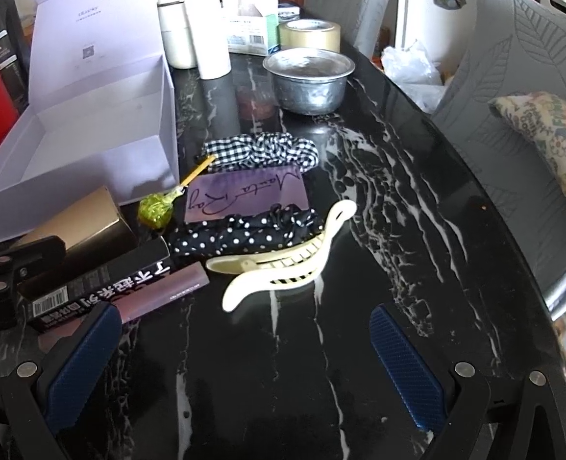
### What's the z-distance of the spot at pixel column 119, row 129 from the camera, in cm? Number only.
31.5

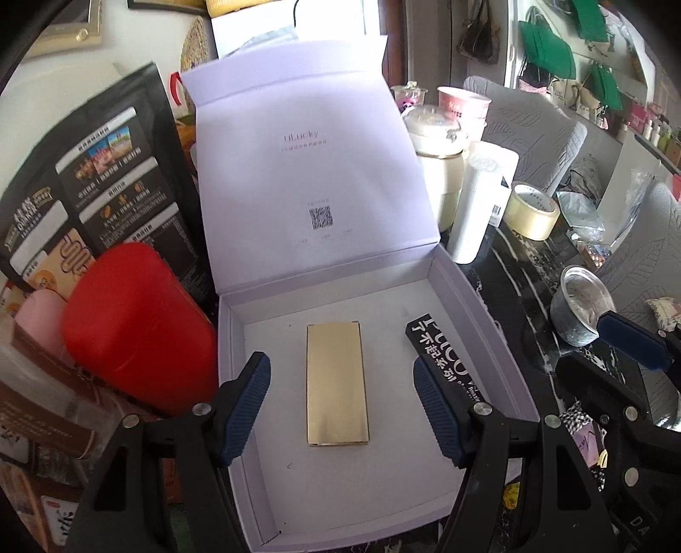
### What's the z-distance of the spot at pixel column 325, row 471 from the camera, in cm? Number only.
17.6

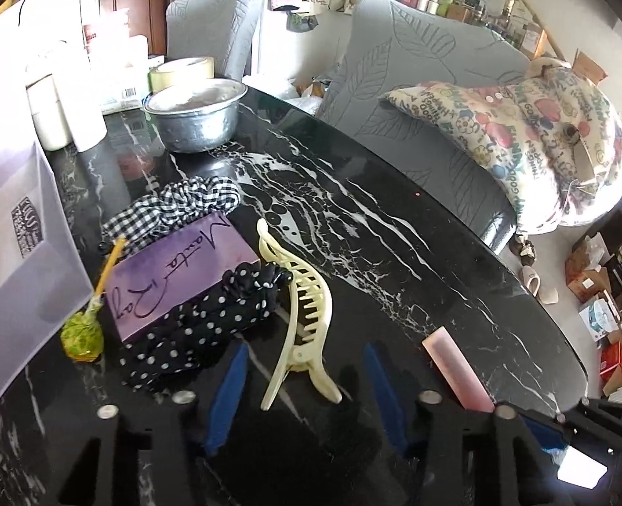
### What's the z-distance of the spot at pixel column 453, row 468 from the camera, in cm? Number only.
4.2

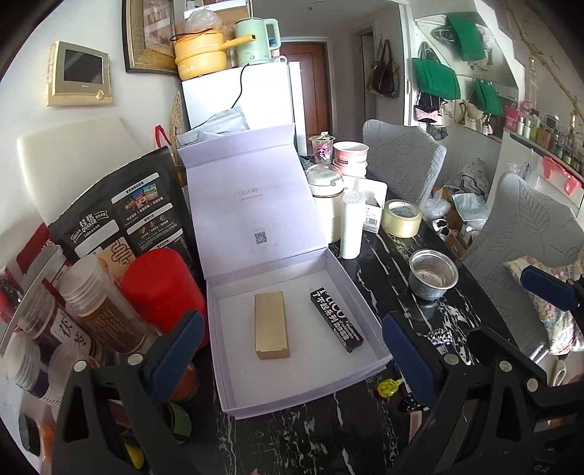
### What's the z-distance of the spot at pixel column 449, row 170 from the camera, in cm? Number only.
180.8

